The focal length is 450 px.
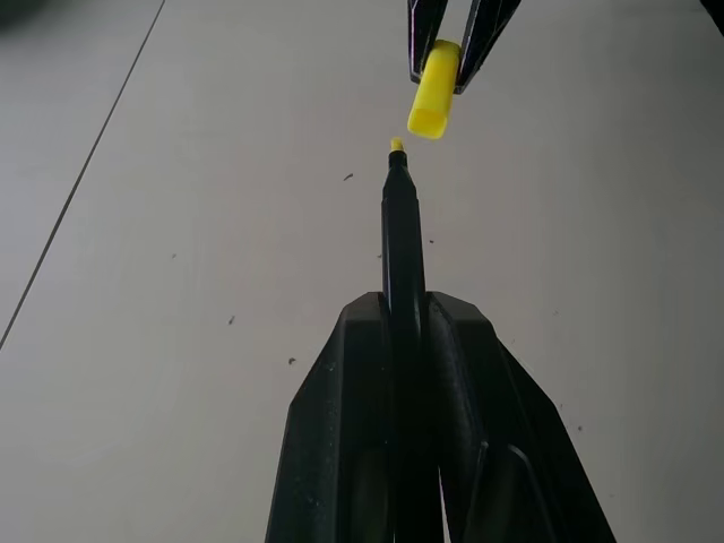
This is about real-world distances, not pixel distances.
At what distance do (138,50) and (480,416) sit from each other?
317 millimetres

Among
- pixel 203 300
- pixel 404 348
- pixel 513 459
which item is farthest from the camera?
pixel 203 300

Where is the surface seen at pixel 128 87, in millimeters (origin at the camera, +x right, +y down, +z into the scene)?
(-144, -115, 272)

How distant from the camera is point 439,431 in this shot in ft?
0.24

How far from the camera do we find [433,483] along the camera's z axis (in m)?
0.07

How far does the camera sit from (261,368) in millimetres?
182

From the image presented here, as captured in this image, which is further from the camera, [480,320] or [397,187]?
[397,187]

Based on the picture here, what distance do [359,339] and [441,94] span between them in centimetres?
6.4

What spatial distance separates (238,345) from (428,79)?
0.13m

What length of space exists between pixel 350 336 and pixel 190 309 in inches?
5.71

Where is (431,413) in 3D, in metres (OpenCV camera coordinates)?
(0.012, 0.025, 0.078)

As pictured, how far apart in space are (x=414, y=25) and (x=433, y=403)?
9.2 cm

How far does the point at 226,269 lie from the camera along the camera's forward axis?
205mm

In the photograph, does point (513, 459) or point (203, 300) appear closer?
point (513, 459)

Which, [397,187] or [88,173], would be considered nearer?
[397,187]

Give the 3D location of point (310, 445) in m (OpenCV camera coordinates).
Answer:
(-0.007, 0.023, 0.060)

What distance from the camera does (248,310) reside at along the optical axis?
195mm

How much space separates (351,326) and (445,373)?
0.02 metres

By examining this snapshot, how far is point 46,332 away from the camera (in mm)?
198

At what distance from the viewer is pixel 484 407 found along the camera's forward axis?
6.1cm

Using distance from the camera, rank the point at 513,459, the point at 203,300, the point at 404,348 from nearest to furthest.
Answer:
the point at 513,459 → the point at 404,348 → the point at 203,300

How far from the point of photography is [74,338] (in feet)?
0.64

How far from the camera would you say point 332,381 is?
0.220 feet
